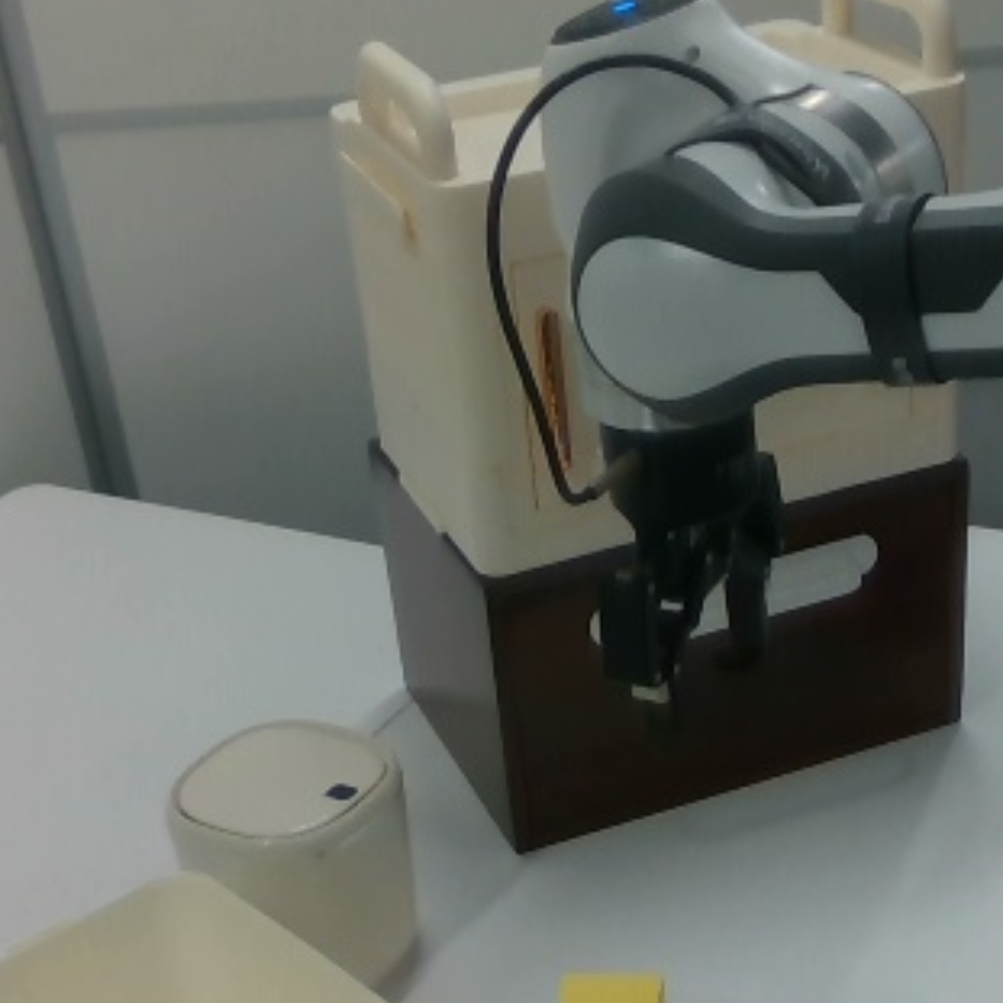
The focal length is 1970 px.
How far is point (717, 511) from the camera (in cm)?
93.5
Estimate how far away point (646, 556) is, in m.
0.949
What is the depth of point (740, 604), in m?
1.050
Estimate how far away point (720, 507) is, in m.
0.935
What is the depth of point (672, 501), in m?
0.930
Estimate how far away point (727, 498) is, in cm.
93.5
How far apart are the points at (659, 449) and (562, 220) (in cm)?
11.4
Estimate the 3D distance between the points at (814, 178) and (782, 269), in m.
0.066
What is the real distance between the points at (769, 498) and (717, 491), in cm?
9.7
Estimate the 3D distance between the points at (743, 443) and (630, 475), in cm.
5.5
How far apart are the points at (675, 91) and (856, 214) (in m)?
0.151
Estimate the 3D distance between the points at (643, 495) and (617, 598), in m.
0.050
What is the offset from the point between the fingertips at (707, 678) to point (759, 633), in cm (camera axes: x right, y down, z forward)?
2.9, -2.5, 2.2
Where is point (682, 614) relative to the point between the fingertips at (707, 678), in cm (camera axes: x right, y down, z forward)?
-1.7, -3.0, -7.0
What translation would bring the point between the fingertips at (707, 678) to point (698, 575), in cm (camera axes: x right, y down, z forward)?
-0.9, -4.9, -7.2
